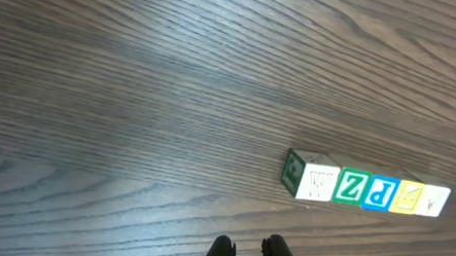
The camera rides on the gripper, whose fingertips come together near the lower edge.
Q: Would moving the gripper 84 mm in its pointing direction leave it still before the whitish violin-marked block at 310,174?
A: yes
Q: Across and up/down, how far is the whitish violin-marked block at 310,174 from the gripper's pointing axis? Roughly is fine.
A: The gripper should go 0.05 m to the right and 0.06 m down.
